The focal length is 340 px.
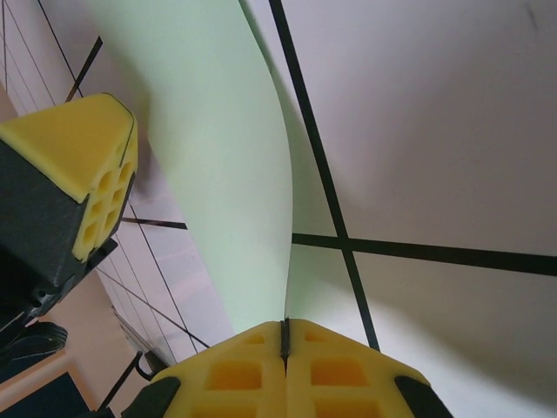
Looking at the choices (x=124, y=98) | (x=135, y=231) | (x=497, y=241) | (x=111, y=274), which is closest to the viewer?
(x=497, y=241)

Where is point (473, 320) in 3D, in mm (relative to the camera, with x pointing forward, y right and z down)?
(75, 43, 24)

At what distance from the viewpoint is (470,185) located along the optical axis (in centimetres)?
6.4

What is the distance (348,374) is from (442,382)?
3.6cm

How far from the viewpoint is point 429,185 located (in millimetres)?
70

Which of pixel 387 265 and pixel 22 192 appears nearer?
pixel 387 265

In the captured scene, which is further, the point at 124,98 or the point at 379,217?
the point at 124,98

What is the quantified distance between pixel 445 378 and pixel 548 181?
0.193 feet

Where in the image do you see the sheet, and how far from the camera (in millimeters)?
[210,157], 131 millimeters

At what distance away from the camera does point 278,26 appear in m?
0.082

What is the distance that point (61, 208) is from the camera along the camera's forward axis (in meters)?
0.118

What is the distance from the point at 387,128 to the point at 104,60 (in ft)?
0.535

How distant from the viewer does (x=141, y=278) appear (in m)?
0.331

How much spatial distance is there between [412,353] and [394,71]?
2.88 inches

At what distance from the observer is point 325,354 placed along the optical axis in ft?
0.233

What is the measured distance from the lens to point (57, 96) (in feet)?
0.935

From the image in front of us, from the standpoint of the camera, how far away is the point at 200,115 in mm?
124

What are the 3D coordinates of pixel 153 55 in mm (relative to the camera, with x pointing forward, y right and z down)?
(132, -48, -61)
